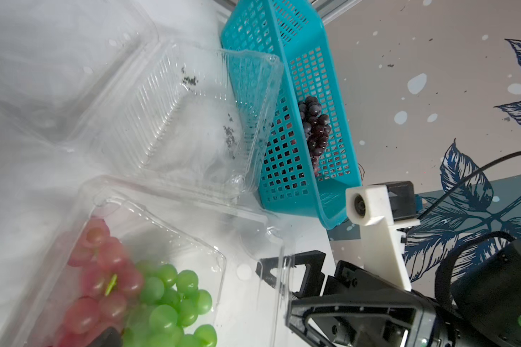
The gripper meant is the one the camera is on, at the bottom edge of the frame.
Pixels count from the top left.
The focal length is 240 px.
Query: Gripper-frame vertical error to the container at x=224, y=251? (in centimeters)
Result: Down by 10.4 centimeters
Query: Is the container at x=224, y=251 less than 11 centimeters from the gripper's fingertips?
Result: No
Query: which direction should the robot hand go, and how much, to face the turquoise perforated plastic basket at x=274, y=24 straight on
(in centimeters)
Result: Right by 4.6 centimeters, up by 13.6 centimeters
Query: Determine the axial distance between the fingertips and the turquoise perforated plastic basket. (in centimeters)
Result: 28.7 centimeters
